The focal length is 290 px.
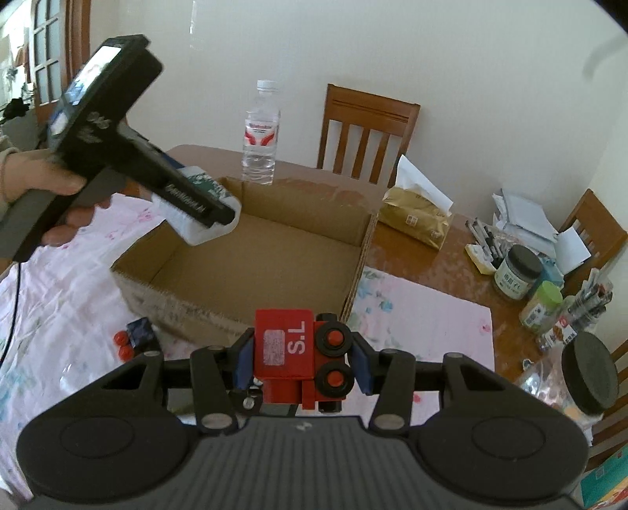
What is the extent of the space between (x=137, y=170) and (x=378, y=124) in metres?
1.130

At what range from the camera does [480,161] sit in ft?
3.470

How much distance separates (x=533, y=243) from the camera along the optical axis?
84.3 centimetres

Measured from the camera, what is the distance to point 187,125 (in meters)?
1.384

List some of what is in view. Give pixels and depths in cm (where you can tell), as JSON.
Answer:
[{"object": "floral cloth", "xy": [424, 314], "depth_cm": 37.7}, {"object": "swab box", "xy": [204, 232]}, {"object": "blue toy block", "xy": [139, 334], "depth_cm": 27.6}, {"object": "red toy train car", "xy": [294, 353], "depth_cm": 12.3}]

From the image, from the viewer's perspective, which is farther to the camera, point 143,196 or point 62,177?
point 143,196

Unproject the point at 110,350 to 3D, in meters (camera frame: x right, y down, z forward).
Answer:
(-0.228, 0.096, 0.280)

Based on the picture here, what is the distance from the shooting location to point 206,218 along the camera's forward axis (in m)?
0.196

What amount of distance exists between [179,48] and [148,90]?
34.0 cm

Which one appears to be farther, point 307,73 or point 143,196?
point 307,73

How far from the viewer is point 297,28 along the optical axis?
3.063 ft

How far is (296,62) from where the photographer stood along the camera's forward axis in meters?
1.038

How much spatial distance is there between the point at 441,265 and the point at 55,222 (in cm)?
52.3

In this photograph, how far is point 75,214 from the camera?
6.54 inches

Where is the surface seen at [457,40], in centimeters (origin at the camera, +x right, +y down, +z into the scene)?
(61.3, -91.3, 77.1)

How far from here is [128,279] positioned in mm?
265

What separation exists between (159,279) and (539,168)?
4.844 feet
